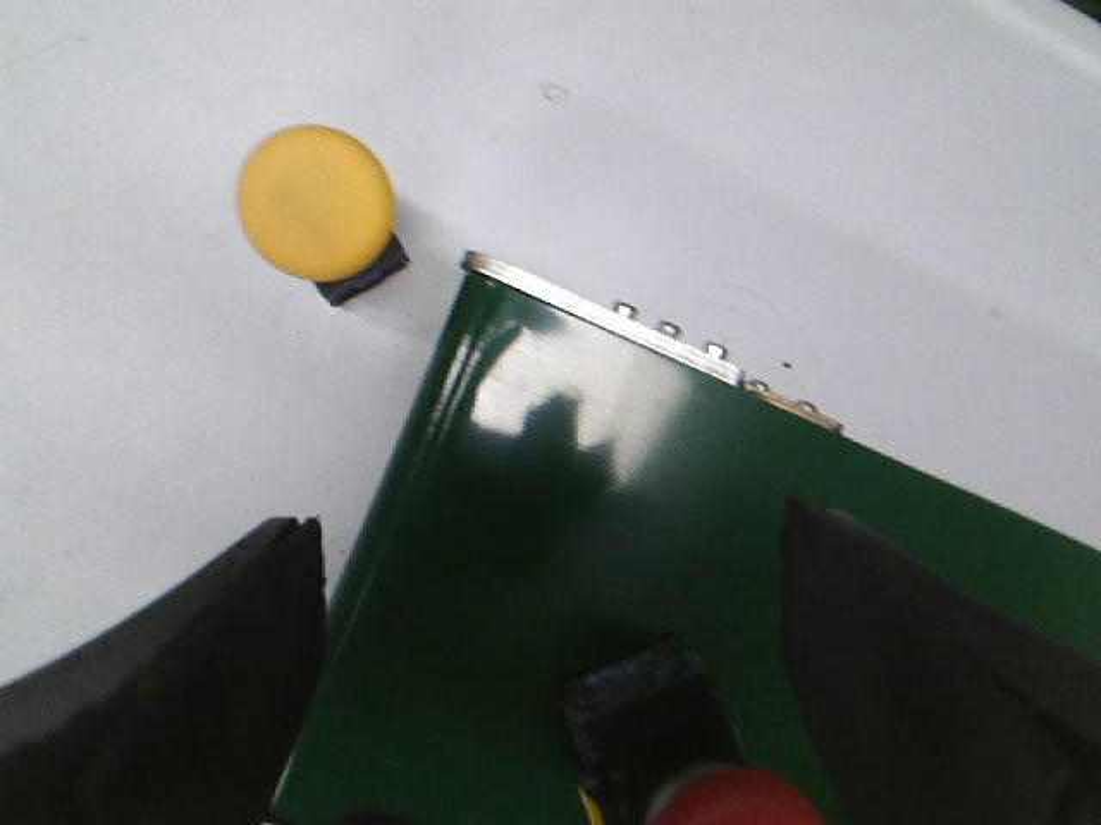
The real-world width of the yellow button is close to 3.9 centimetres.
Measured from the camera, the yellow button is 21.1 centimetres away.
